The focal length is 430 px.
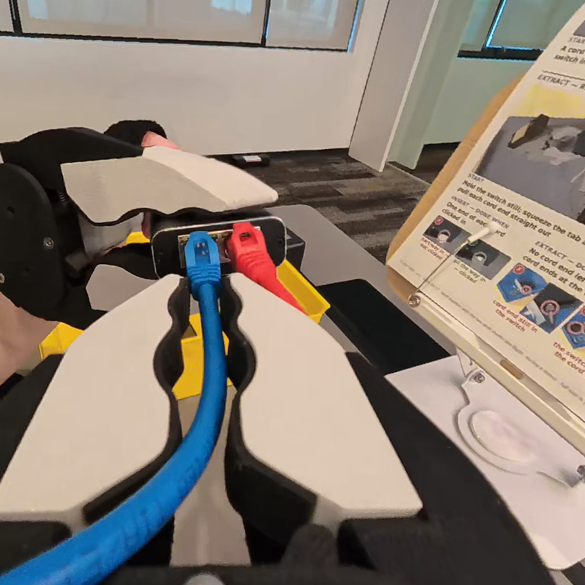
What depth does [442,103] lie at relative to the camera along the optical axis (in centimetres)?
405.0

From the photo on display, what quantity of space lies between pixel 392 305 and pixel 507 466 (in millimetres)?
269

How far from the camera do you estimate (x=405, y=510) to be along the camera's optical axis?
0.068m

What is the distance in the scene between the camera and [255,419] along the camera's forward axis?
7.9cm

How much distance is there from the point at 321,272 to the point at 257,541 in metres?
0.452

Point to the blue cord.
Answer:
(211, 351)

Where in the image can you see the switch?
[220,250]

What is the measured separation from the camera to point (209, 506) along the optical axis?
14.46 inches

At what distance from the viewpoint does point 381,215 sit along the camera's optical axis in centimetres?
286.0

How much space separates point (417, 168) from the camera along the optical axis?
3.823 metres

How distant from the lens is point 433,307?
1.407 ft

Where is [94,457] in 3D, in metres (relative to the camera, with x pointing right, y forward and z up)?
(-0.034, 0.066, -0.028)

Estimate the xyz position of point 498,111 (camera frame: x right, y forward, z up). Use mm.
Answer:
(177, 435, 163)

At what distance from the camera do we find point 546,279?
38.5 centimetres

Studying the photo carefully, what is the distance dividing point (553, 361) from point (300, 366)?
1.103ft
